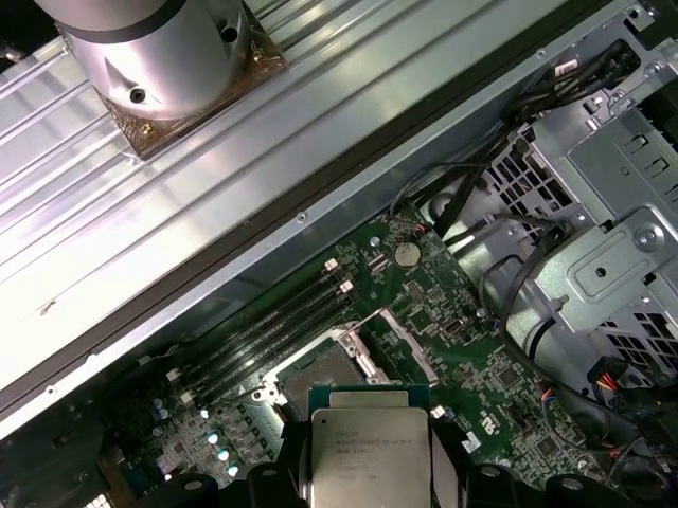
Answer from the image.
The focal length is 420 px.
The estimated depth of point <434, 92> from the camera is 19.6 cm.
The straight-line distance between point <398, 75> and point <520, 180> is 15.6 cm.
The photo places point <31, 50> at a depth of 39.5 cm.
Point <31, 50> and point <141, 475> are 40.0 cm apart.
